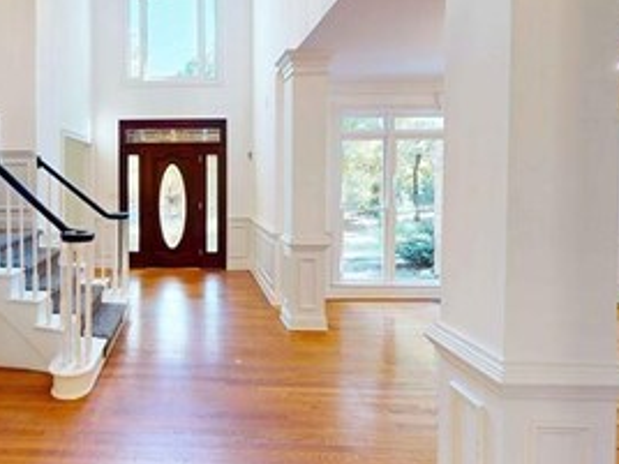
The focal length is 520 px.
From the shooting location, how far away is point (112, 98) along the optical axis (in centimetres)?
669

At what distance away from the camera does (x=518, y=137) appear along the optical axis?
157 centimetres

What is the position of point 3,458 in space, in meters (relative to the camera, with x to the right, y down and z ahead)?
(-1.38, 1.03, 2.16)

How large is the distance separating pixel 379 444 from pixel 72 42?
526 centimetres

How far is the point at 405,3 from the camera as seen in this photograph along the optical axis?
319cm

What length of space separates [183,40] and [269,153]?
95.2 inches

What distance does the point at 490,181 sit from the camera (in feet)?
5.44

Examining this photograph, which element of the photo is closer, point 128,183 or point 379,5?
point 379,5

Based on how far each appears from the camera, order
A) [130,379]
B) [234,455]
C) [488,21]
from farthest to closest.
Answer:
[130,379] > [234,455] > [488,21]

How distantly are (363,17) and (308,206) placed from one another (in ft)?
5.52

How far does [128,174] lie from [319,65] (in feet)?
11.9

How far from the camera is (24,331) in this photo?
3.06 meters

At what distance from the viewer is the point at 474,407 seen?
179 centimetres

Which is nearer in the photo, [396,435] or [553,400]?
[553,400]

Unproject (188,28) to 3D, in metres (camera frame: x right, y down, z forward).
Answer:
(-1.74, -2.87, 6.92)

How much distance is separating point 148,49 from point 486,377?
6.53 metres

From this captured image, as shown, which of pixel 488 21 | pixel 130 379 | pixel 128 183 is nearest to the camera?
pixel 488 21

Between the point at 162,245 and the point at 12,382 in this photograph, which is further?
the point at 162,245

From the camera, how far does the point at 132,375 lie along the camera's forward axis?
3.24 meters

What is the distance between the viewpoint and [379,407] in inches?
127

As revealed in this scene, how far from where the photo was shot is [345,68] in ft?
16.8

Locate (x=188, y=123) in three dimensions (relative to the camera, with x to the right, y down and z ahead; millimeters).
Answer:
(-1738, -1520, 6974)

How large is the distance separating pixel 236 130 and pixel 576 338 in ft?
19.7
